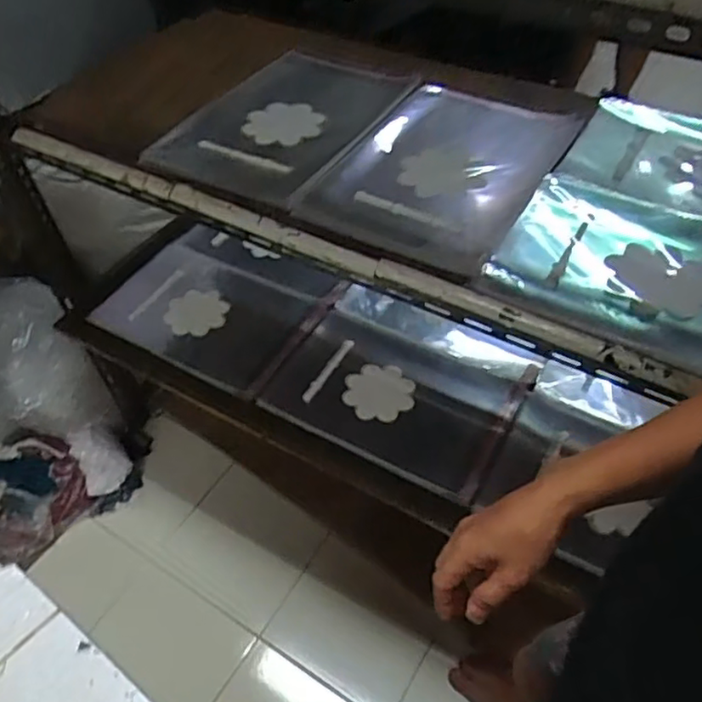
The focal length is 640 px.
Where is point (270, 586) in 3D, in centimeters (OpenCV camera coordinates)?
(-17.2, 50.6, 137.3)

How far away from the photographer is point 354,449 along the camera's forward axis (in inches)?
39.90

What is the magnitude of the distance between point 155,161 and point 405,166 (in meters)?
0.350

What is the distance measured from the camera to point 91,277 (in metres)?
1.335

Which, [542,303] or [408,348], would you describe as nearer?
[542,303]

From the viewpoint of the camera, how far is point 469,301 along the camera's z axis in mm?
705

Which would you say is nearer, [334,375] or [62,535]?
[334,375]

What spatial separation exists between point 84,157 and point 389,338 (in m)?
0.584

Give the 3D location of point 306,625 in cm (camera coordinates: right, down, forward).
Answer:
(-9.1, 55.8, 130.2)

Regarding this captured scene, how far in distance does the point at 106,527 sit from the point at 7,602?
945 millimetres

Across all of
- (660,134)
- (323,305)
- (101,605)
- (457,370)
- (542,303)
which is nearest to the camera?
(542,303)

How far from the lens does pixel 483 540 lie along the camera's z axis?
0.524m

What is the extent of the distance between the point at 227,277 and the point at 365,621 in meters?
0.759

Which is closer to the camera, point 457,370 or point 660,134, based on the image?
point 660,134

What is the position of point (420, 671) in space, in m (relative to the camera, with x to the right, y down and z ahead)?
(0.138, 0.637, 1.270)

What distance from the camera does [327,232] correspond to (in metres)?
0.777

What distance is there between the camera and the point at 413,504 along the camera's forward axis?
37.94 inches

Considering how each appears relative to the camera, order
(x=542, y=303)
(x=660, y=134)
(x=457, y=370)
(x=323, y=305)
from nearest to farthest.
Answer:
(x=542, y=303) → (x=660, y=134) → (x=457, y=370) → (x=323, y=305)

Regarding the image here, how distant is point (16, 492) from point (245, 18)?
1096 millimetres

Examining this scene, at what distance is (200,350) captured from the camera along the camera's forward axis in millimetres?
1186

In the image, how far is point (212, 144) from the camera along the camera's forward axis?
916 millimetres

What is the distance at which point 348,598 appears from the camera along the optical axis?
133.0 centimetres

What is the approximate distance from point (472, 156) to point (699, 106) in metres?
0.408
